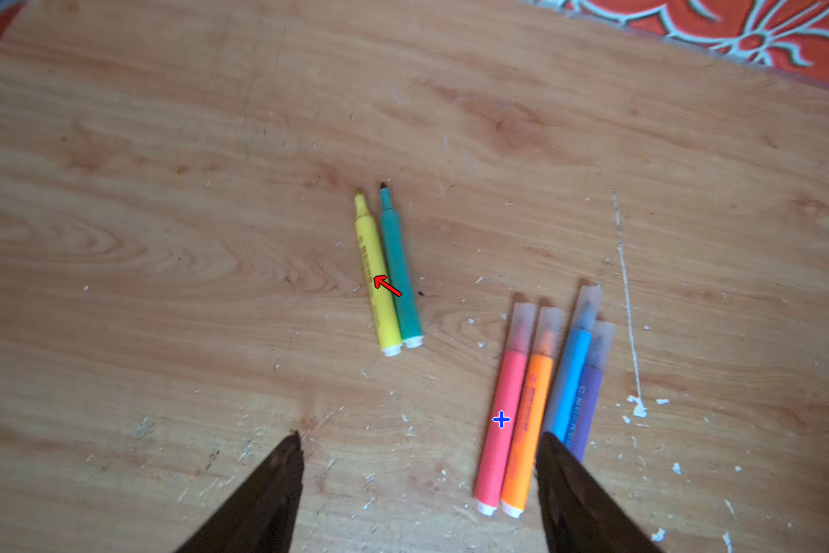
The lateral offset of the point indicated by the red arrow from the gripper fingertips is 1 inch left.
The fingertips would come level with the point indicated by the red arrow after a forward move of 6 inches.
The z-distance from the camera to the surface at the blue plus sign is 9 inches.
